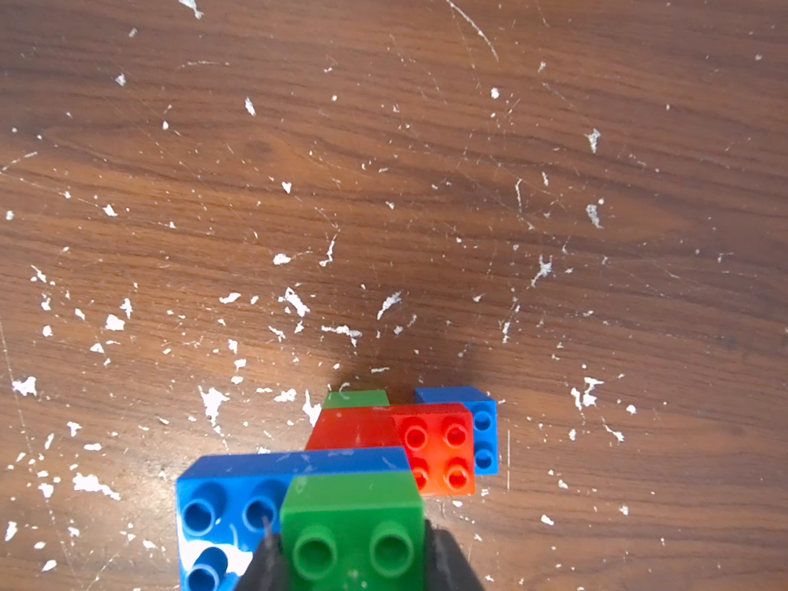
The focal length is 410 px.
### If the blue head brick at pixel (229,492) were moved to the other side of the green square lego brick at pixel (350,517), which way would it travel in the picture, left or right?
Right.

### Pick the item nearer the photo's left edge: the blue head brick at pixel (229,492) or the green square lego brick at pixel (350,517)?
The blue head brick.

